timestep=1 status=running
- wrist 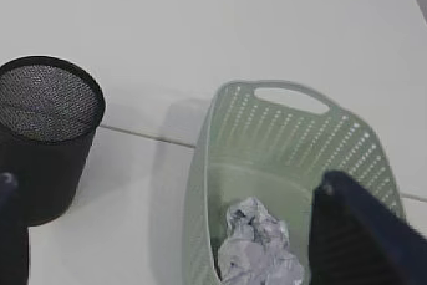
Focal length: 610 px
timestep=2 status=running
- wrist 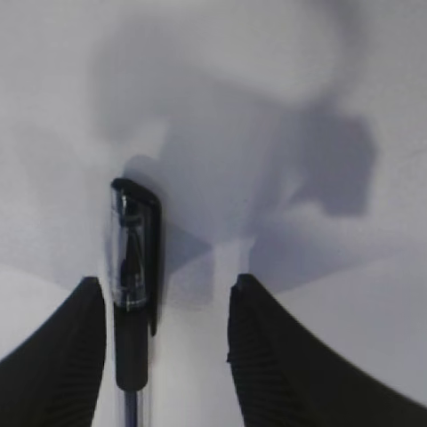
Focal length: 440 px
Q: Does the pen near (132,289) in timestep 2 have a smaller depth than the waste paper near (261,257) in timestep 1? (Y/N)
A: Y
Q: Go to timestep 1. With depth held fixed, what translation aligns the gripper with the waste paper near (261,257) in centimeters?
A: 7.3 centimeters to the right, 24.3 centimeters down
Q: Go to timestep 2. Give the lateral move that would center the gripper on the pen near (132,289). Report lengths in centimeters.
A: 0.9 centimeters to the left
